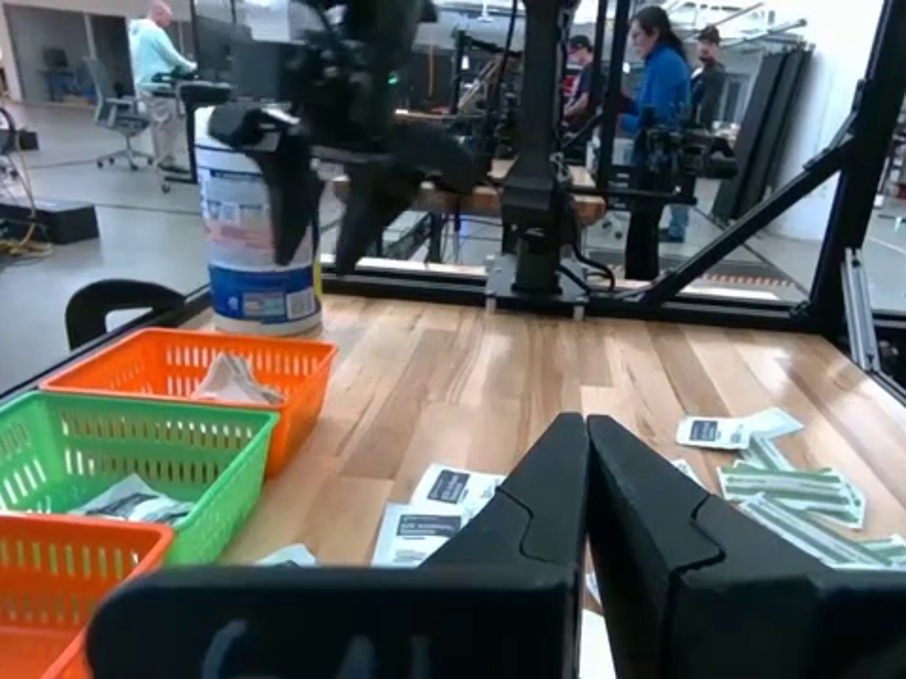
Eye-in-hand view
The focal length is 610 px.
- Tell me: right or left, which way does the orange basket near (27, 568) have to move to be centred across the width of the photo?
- right
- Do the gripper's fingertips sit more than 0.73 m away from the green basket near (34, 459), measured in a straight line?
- nope
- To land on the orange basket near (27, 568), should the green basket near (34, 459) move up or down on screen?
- down
